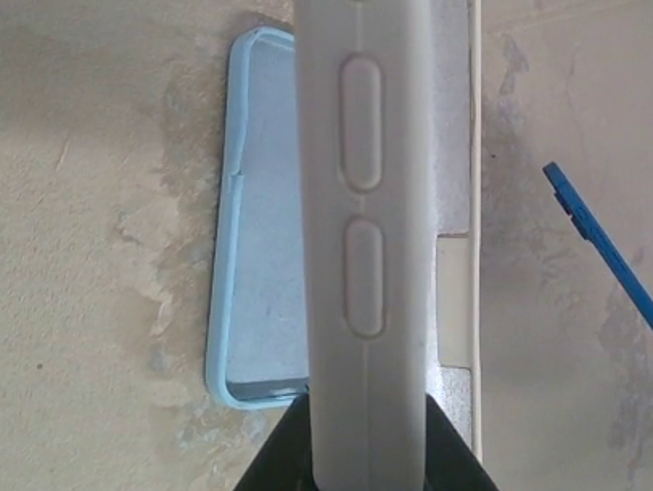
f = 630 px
Input: Which is closest to the camera between the point at (x=26, y=147) and the point at (x=529, y=440)?
Output: the point at (x=26, y=147)
Input: What distance is there between the point at (x=529, y=440) and the point at (x=262, y=395)?
Output: about 23.0 centimeters
Input: Is the distance from the camera to the point at (x=97, y=453) greater than the distance to the point at (x=488, y=16)?
Output: no
Input: How much distance lies between the point at (x=568, y=393) and the point at (x=488, y=16), point to point?
Output: about 26.8 centimeters
